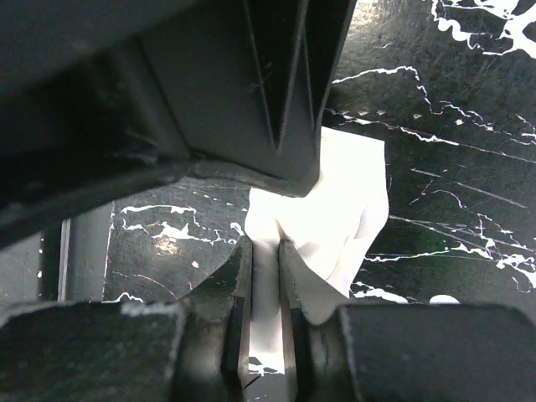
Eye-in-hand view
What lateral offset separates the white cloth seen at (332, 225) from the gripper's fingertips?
I'd say 2.8 cm right.
